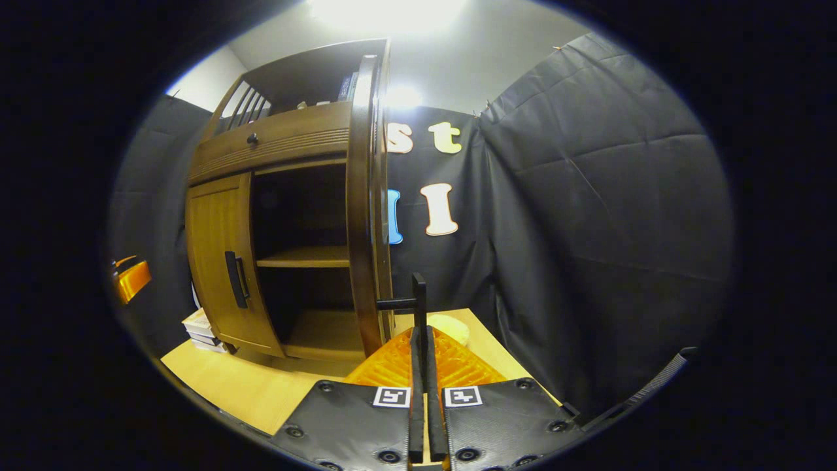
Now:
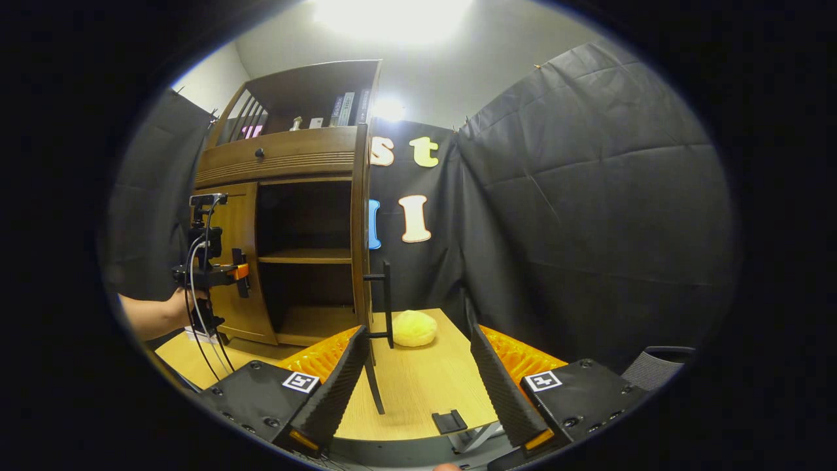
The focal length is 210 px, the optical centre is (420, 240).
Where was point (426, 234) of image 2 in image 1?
[453, 226]
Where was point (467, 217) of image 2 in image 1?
[497, 207]
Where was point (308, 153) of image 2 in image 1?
[305, 133]
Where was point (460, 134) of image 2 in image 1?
[482, 118]
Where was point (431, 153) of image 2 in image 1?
[453, 138]
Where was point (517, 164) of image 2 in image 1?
[551, 146]
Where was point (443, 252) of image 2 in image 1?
[471, 245]
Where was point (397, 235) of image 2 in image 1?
[421, 228]
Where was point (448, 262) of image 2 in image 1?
[476, 257]
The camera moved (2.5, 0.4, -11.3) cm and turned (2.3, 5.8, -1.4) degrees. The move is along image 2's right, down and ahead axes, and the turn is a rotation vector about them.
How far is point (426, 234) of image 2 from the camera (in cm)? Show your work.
Same point in image 1: (453, 226)
Lens distortion: small
Without the rotation = (453, 226) rotated by (-2.3, -5.8, 1.4) degrees = (432, 235)
Parallax in x = 432 - 426 = 6 px, too small to triangulate
Depth ≈ 138.4 cm
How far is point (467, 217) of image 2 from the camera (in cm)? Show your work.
Same point in image 1: (497, 207)
Lens distortion: small
Without the rotation = (497, 207) rotated by (-2.3, -5.8, 1.4) degrees = (474, 218)
Parallax in x = 474 - 467 = 7 px, too small to triangulate
Depth ≈ 122.8 cm
